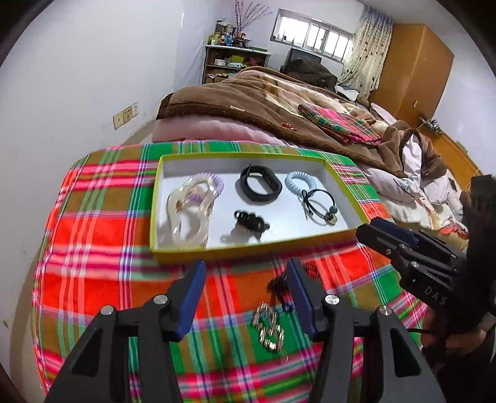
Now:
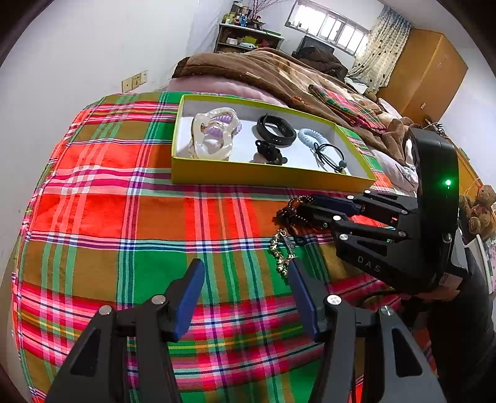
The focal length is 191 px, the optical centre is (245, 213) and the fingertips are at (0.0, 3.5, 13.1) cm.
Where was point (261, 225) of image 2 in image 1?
[244, 300]
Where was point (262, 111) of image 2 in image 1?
[244, 161]
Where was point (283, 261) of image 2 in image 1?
[265, 332]
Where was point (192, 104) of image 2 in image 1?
[172, 164]
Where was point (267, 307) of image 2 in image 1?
[251, 372]
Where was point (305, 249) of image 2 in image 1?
[288, 317]
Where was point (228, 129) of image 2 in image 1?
[204, 204]
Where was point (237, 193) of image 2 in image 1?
[220, 269]
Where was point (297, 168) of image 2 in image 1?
[276, 242]
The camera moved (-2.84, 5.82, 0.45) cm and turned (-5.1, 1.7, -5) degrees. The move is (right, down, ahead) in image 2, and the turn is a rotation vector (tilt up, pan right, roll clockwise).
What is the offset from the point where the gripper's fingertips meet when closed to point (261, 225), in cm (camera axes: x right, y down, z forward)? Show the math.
Same point in image 1: (244, 300)
Lens distortion: too large to triangulate
Depth by eye ≈ 17.7 cm
Right of the camera = (x - centre x) * depth / focal length = (261 - 245) * 17.7 / 191 = 1.5 cm
Down from the camera = (y - centre y) * depth / focal length = (225 - 213) * 17.7 / 191 = 1.1 cm
Offset = (right, down, depth) - fingertips = (1.5, 1.1, 17.7) - (0.0, 3.5, 13.1) = (1.5, -2.4, 4.6) cm
Would closing now pinch that exact spot? no
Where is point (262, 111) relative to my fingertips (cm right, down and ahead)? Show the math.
Same point in image 1: (244, 161)
Lens distortion: too large to triangulate
Depth by eye ≈ 27.4 cm
Right of the camera ≈ 2.7 cm
Down from the camera ≈ -16.4 cm
Offset = (right, down, depth) - fingertips = (2.7, -16.4, 27.4) - (0.0, 3.5, 13.1) = (2.7, -19.9, 14.3) cm
Would closing now pinch that exact spot? no
